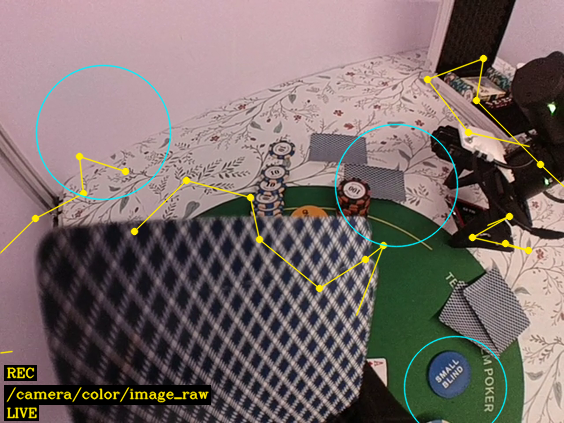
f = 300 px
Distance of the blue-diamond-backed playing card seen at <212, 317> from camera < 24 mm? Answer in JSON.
{"value": false}
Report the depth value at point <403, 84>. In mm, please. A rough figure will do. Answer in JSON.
{"value_mm": 534}
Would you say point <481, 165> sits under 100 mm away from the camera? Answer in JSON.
{"value": false}
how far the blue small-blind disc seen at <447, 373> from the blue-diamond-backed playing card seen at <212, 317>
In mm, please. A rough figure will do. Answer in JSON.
{"value_mm": 295}
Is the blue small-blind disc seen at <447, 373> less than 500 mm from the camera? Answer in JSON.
{"value": true}
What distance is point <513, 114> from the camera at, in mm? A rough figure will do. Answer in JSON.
{"value_mm": 444}
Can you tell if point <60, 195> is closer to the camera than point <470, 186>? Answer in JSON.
{"value": false}
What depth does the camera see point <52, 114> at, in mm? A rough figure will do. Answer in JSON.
{"value_mm": 375}
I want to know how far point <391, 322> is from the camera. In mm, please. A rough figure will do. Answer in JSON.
{"value_mm": 278}
